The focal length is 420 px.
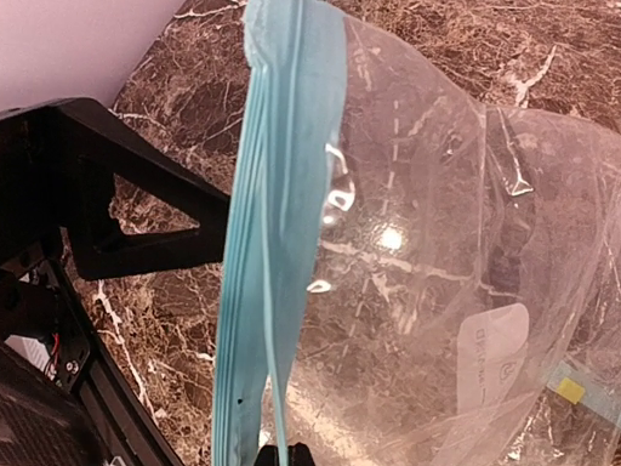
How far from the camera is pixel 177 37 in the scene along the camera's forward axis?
0.478 meters

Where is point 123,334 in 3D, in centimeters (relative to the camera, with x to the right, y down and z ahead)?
(-17.5, 9.4, 35.3)

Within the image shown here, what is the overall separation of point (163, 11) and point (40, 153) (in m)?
0.497

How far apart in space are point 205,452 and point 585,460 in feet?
0.834

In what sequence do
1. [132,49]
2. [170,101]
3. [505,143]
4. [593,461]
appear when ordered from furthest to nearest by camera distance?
[132,49]
[170,101]
[505,143]
[593,461]

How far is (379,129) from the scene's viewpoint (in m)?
0.286

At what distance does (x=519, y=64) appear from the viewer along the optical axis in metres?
0.251

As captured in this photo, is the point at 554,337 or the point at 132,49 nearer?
the point at 554,337

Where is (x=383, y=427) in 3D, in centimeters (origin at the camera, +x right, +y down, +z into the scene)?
(4.5, 11.4, 22.4)

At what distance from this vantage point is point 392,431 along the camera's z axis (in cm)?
22.1

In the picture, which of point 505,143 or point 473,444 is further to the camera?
point 505,143

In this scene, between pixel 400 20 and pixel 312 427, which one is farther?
pixel 400 20

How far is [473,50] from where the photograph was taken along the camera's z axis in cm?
27.2

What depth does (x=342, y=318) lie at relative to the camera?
0.851 feet

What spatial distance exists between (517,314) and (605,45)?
0.655 ft

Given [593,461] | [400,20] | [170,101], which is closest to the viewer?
[593,461]

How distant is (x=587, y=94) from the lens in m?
0.222

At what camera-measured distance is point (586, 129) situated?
217 mm

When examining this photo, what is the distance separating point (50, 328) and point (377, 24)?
0.452 metres

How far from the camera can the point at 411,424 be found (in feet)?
0.714

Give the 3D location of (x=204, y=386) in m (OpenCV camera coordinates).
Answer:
(-0.079, 0.116, 0.292)

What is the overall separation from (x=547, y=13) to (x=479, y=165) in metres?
0.142

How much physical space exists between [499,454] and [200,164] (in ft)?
1.082
